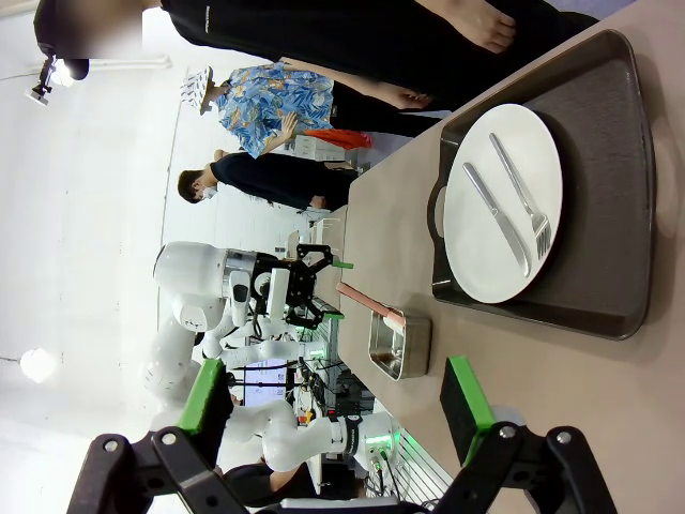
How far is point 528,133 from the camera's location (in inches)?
16.30

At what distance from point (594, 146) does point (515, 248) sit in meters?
0.155

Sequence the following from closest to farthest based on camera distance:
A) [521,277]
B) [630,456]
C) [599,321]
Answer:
[630,456] → [599,321] → [521,277]

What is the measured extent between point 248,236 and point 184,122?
1483mm

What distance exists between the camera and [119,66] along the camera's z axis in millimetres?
3574

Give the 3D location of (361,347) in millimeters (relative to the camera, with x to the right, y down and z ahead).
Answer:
(46, 229, 1050)

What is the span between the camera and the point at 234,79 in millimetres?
1918

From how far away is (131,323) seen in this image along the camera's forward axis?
148.28 inches

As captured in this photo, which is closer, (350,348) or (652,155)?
(652,155)

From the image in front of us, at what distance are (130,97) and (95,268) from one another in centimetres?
194.7

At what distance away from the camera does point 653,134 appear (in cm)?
25.7

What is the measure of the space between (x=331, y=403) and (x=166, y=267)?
1833mm

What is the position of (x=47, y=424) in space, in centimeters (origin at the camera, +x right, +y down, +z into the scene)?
(-362.0, 195.8, 344.6)

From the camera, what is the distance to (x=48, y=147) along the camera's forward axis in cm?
339.1

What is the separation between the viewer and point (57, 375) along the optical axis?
3.500 m

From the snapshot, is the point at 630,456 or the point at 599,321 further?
the point at 599,321

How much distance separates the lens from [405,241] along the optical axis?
2.671 ft

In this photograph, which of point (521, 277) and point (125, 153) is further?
point (125, 153)

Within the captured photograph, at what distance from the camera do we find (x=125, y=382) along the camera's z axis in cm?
375.9

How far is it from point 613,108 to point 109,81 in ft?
15.921

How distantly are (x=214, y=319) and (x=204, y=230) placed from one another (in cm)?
360.7

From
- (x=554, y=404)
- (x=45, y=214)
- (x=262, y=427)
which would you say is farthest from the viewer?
(x=45, y=214)

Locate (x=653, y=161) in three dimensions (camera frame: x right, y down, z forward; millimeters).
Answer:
(271, -90, 255)
